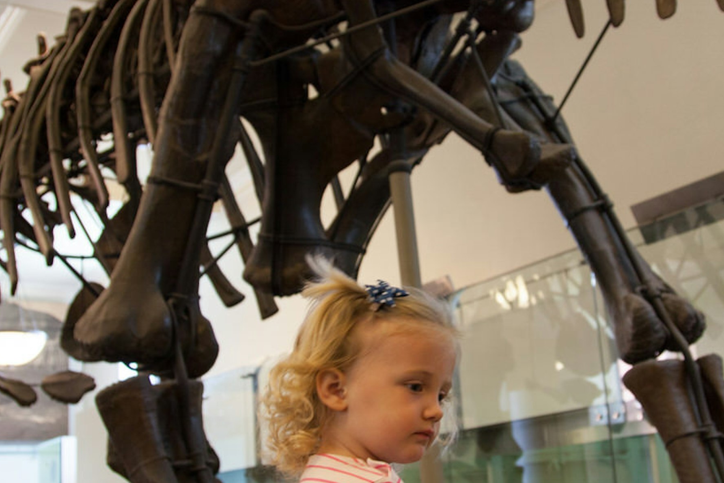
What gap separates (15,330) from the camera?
37.6 ft

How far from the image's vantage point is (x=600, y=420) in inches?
191

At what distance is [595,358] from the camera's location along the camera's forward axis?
4.96 metres

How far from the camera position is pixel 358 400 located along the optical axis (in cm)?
141

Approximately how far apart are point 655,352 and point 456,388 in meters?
3.12

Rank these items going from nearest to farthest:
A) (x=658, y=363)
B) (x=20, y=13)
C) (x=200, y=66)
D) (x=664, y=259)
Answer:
1. (x=658, y=363)
2. (x=200, y=66)
3. (x=664, y=259)
4. (x=20, y=13)

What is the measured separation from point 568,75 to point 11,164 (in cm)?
372

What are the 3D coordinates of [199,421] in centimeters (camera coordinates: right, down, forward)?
(-49, 55, 339)

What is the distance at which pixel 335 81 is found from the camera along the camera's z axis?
3605 mm

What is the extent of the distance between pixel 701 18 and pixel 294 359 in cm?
542

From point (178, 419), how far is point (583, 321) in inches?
92.2

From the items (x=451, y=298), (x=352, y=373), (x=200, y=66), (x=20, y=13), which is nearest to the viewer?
(x=352, y=373)

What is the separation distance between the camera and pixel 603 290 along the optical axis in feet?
10.1

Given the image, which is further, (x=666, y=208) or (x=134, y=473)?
(x=666, y=208)

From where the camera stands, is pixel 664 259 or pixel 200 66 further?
pixel 664 259

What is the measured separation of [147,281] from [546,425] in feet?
8.59

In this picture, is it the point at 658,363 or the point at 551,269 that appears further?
the point at 551,269

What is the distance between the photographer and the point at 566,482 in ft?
16.3

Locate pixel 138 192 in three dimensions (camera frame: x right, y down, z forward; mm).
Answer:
(-749, -165, 3752)

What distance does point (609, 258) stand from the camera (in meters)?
3.06

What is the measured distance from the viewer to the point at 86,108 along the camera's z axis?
13.8 feet

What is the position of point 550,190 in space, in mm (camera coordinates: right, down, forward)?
(551, -147, 3163)

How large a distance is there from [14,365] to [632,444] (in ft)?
41.0
